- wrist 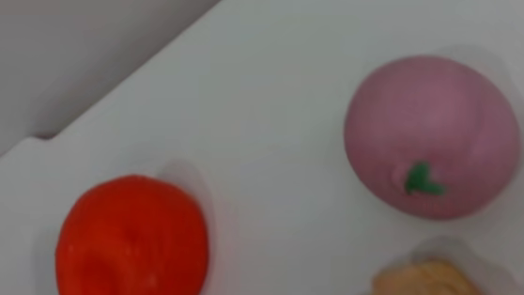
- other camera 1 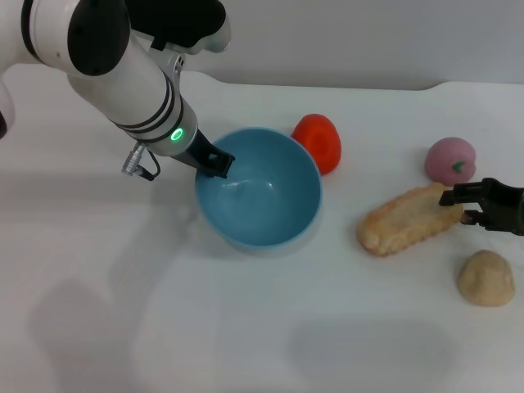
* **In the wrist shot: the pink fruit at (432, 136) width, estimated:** 0.066 m.
